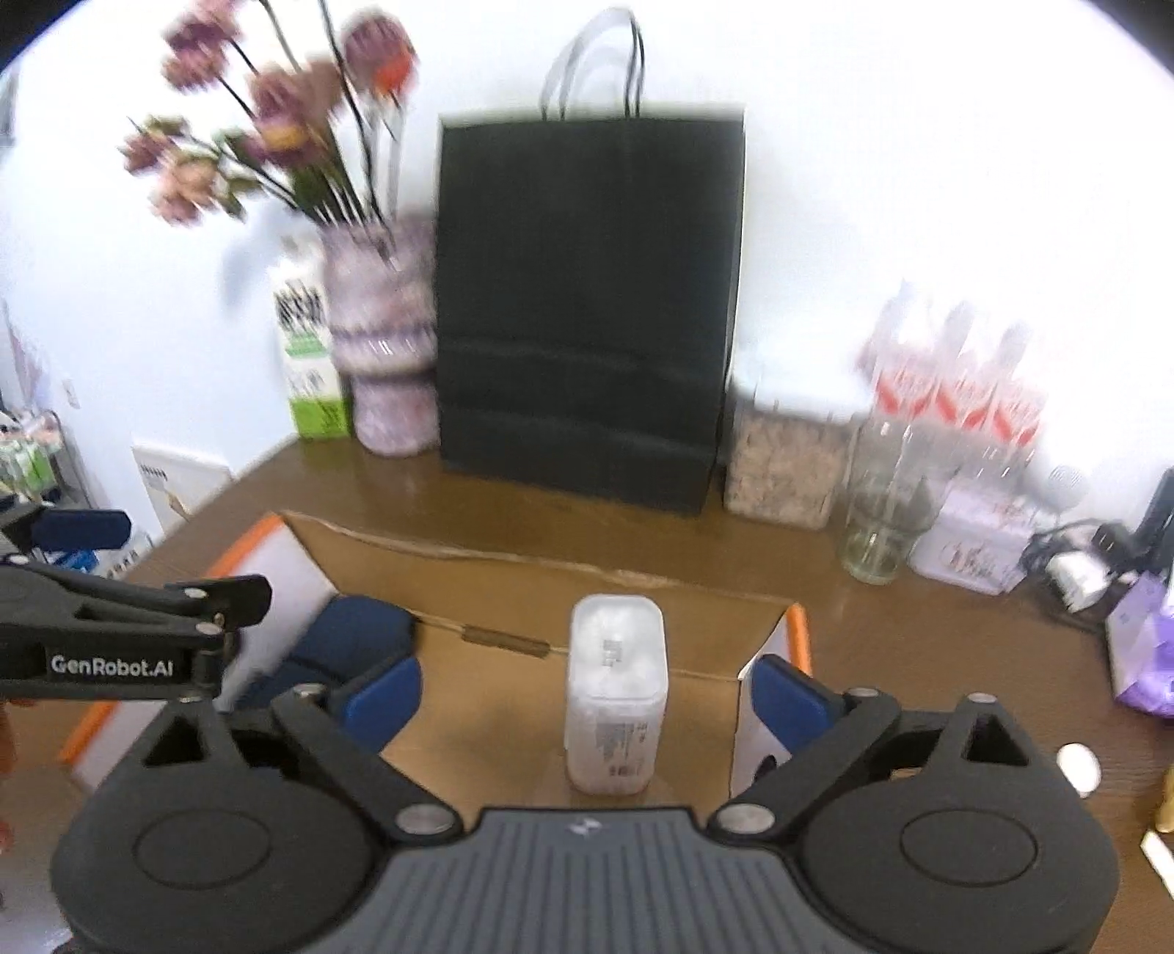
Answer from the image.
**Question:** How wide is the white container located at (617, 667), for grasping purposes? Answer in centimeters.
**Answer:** 4.2 centimeters

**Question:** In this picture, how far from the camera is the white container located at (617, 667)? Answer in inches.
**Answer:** 9.1 inches

